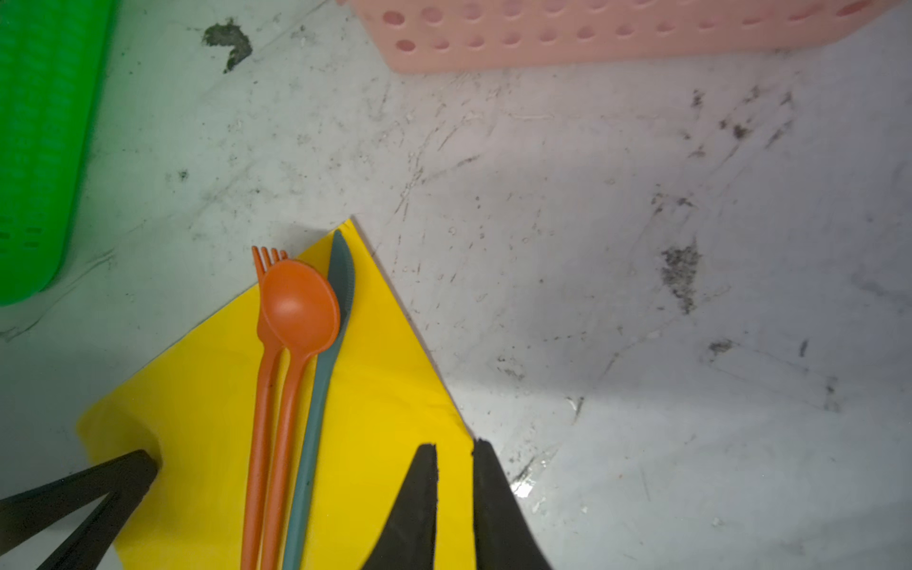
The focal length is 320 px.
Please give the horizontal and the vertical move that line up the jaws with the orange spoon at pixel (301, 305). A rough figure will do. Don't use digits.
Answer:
Seven centimetres to the left / one centimetre up
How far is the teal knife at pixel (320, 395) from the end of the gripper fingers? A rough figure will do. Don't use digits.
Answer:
Nine centimetres
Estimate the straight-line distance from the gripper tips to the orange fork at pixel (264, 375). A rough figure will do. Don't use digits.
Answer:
Twelve centimetres
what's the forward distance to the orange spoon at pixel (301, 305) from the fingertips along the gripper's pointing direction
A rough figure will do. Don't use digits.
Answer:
Seven centimetres
